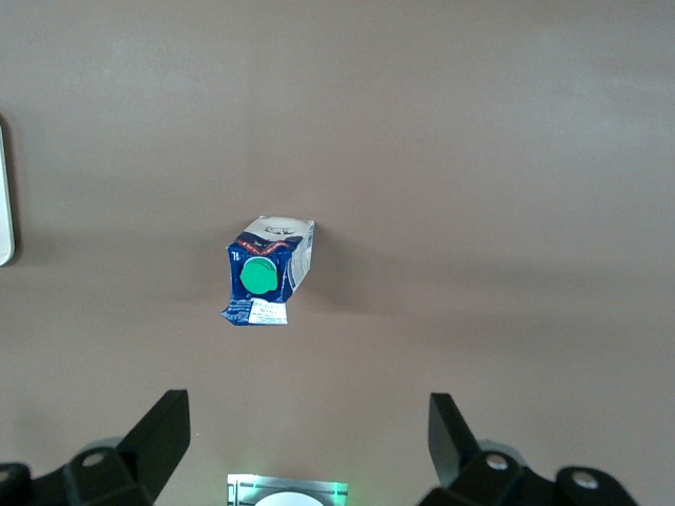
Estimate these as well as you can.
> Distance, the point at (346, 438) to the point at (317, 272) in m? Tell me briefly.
Looks like 0.274 metres.
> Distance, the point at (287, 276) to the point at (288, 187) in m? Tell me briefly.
Looks like 0.194 metres.
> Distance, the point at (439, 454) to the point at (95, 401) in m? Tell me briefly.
Looks like 0.667 metres.
